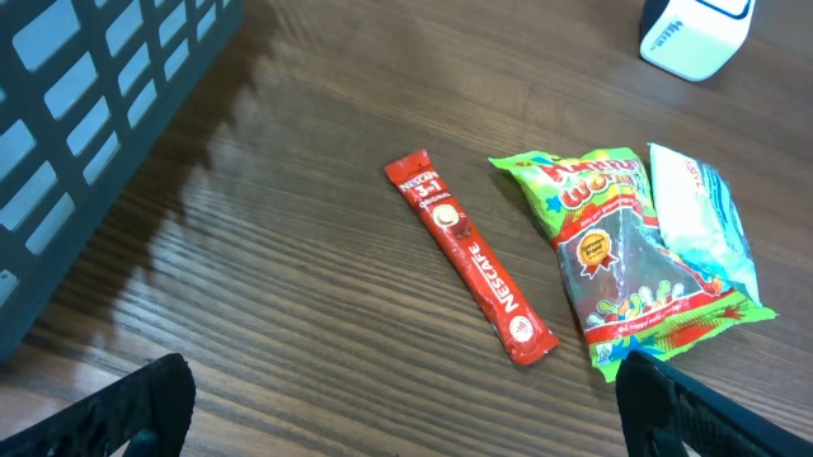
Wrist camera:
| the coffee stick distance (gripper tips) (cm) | 17.1 |
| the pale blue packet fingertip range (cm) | 30.3 |
